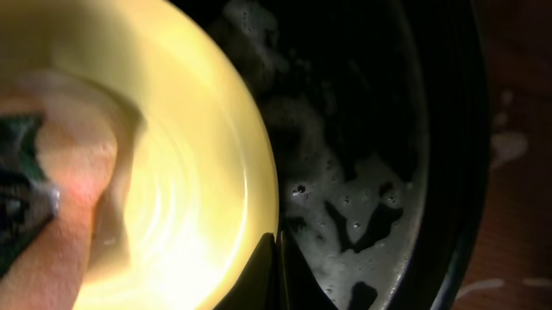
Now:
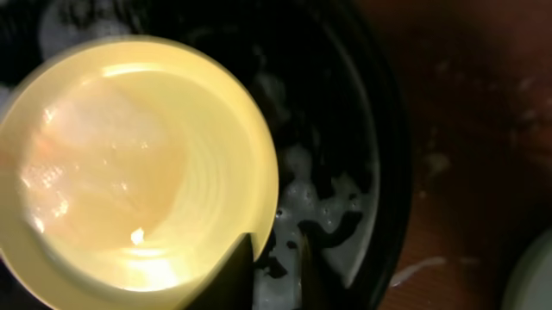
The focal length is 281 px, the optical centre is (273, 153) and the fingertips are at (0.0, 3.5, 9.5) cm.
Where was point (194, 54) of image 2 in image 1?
out of view
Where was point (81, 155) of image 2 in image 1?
out of view
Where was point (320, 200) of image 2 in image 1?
[345, 182]
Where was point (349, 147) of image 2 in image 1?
[384, 114]
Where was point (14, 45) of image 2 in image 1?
out of view
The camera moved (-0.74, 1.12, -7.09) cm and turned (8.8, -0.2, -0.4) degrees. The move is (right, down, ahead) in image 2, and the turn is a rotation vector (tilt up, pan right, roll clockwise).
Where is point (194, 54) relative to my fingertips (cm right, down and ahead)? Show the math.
Match in image 1: out of view, so can't triangulate
Depth by eye ≈ 18.9 cm
Right of the camera = (x - centre x) · depth / focal length = (194 - 273) · 18.9 / 281 = -5.3 cm
Down from the camera = (y - centre y) · depth / focal length = (54 - 153) · 18.9 / 281 = -6.7 cm
Offset = (right, down, depth) - fingertips = (-5.3, -6.7, 18.9) - (0.0, 3.5, 9.5) = (-5.3, -10.2, 9.4) cm
Would closing now pinch that exact spot? no
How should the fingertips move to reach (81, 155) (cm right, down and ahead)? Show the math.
Match in image 1: out of view, so can't triangulate
Depth by eye ≈ 18.8 cm
Right of the camera ≈ -13.0 cm
Down from the camera ≈ 0.1 cm
Offset = (right, down, depth) - fingertips = (-13.0, 0.1, 18.8) - (0.0, 3.5, 9.5) = (-13.0, -3.4, 9.3) cm
Would closing now pinch that exact spot? no
